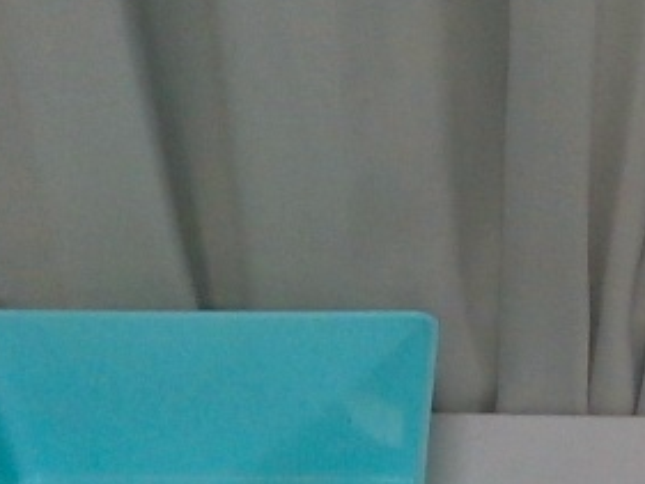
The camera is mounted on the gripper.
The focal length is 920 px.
Q: What is the direct line distance between pixel (453, 356) and pixel (214, 186)? (Unit: cm)
A: 16.5 centimeters.
Q: Where along the depth axis is pixel (382, 340), counting from the camera? (Unit: cm)
A: 46.1 centimeters.
Q: What is the distance between pixel (377, 113) and pixel (382, 340), measured point to point? (Unit: cm)
A: 11.2 centimeters.
Q: distance from camera to pixel (214, 186)? (Unit: cm)
A: 50.8 centimeters.
Q: In this photo, does pixel (377, 113) lie less than 19 centimeters from the point the shot was taken from? (Y/N)
A: N.
